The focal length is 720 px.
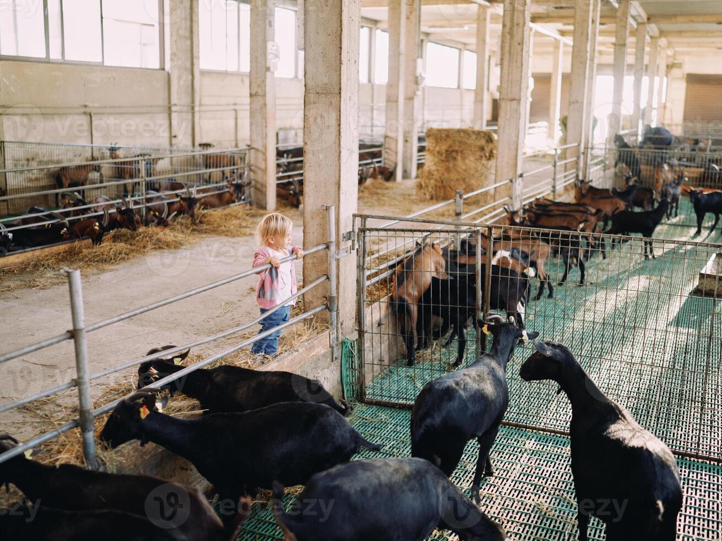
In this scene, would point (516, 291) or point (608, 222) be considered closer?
point (516, 291)

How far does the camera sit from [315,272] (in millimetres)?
6242

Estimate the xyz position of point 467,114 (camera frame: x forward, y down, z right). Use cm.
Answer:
(3820, -831, 565)

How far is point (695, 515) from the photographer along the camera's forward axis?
4.50 meters

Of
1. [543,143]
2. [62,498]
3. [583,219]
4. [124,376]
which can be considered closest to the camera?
[62,498]

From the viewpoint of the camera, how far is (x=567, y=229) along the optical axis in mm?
10466

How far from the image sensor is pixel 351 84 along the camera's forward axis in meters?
6.05

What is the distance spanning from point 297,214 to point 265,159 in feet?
3.83

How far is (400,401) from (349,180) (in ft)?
6.38

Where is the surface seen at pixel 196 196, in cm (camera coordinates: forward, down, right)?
(1175, -122, -270)

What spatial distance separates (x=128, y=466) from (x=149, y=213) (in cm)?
720

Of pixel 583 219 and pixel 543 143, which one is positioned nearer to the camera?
pixel 583 219

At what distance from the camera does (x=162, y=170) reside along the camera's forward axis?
1617 centimetres

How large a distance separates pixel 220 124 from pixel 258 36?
6654 millimetres

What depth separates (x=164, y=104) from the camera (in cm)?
1660

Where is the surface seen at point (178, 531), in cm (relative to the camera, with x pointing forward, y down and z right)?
(320, 117, -82)

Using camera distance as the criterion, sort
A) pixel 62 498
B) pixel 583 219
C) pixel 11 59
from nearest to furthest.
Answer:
pixel 62 498 → pixel 583 219 → pixel 11 59

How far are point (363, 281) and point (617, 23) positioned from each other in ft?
55.8

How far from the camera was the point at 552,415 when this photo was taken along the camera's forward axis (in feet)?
19.4

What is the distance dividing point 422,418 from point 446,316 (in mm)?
2774

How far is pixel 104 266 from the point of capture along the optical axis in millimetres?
8565

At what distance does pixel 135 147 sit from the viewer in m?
14.7

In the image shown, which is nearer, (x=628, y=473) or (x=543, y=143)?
(x=628, y=473)
